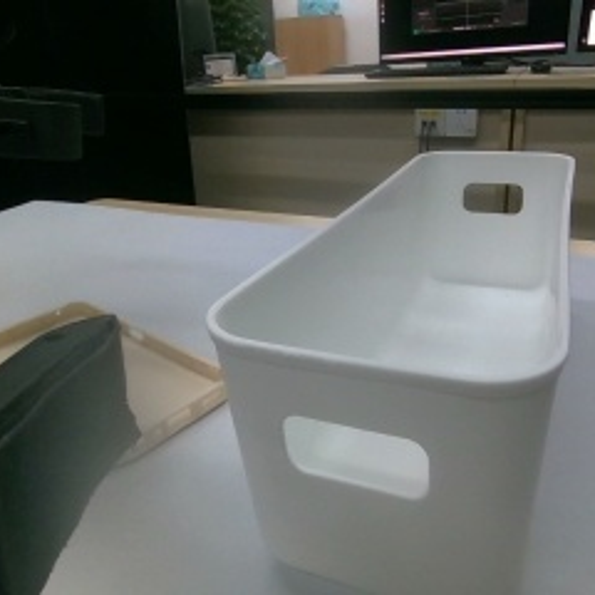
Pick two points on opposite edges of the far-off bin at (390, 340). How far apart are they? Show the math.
True span ≈ 8.8 cm
Opposite edges: (220, 368), (555, 375)
Apparent span = sqrt((555 - 220)^2 + (375 - 368)^2) = 335 px
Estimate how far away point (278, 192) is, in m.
1.784
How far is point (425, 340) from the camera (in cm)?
32.7
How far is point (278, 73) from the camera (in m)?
2.015
